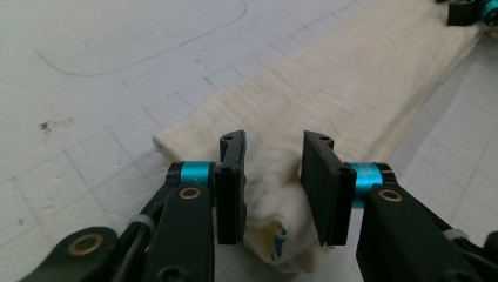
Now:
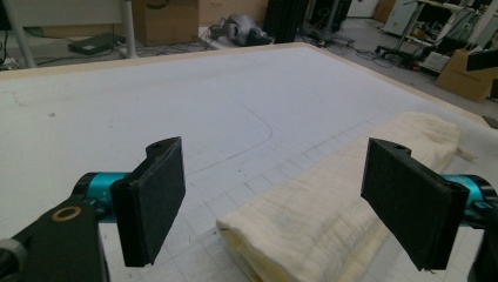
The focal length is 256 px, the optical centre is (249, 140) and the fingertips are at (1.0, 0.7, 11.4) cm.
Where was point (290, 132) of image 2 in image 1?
[272, 7]
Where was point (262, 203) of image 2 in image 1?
[219, 109]
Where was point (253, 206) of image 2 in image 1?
[206, 112]
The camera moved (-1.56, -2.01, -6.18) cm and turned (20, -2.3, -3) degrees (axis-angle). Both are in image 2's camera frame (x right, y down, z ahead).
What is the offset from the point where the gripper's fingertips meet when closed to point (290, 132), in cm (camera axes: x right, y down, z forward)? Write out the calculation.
Same point in image 1: (272, 7)
Lens distortion: small
Corrected for the turn = (272, 7) rotated by (-20, 2.3, 3) degrees = (284, 108)
Parallax in y = 108 - 132 = -24 px
Pixels from centre = 108 - 140 = -32 px
Depth = (focal length * move down - pixels from centre * move ahead) / parallax = (256 * (-2.01) - (-32) * (-6.18)) / (-24) = (-514.56 - 197.76) / (-24) = -712.32 / (-24) = 29.7 cm
Right of the camera = (x - centre x) * depth / focal length = (290 - 249) * 29.7 / 256 = 4.8 cm
Down from the camera = (y - centre y) * depth / focal length = (132 - 140) * 29.7 / 256 = -0.9 cm
From the fingertips = (right, down, depth) - fingertips = (4.8, -0.9, 29.7) - (1.0, 0.7, 11.4) = (3.8, -1.6, 18.3) cm
Would the fingertips close on that exact spot? no
